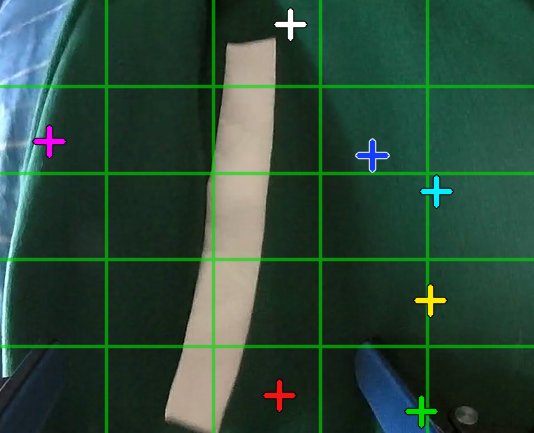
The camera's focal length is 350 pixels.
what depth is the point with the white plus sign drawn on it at 138 mm
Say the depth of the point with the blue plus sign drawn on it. 123 mm
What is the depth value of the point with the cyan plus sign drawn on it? 117 mm
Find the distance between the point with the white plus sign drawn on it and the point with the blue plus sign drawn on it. 69 mm
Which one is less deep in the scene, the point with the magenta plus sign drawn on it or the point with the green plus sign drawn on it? The point with the green plus sign drawn on it
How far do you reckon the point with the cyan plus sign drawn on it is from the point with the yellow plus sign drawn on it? 38 mm
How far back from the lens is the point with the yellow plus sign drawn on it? 111 mm
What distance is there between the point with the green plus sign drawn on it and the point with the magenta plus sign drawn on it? 148 mm
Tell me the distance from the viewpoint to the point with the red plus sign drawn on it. 113 mm
